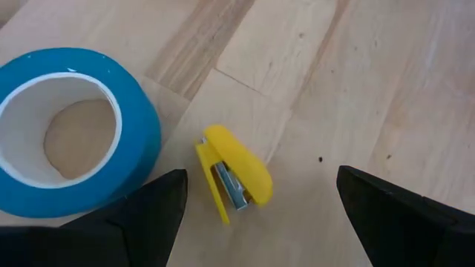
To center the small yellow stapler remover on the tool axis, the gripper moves 13 millimeters left and 11 millimeters up.
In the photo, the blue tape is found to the left of the gripper.
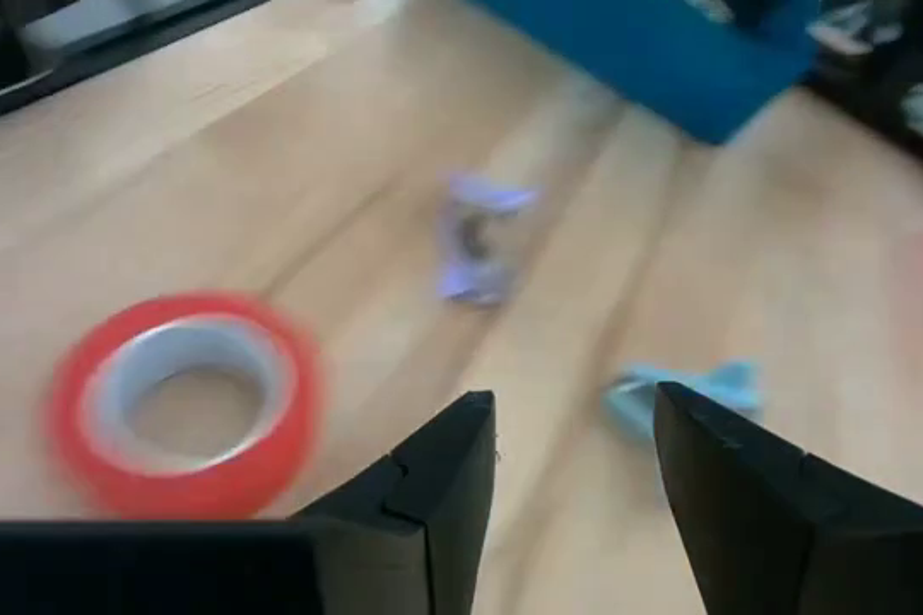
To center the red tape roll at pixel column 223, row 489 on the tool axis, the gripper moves 83 millimeters left and 32 millimeters down.
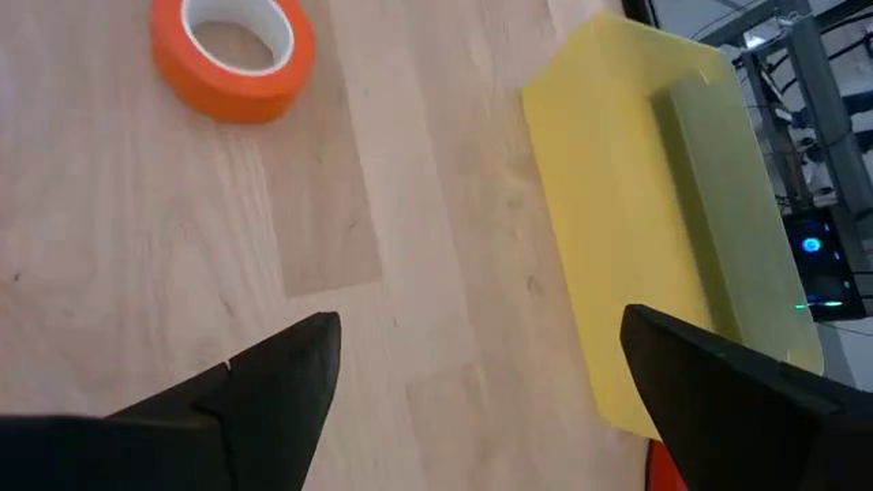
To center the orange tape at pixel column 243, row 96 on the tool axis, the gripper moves 88 millimeters left and 51 millimeters up.
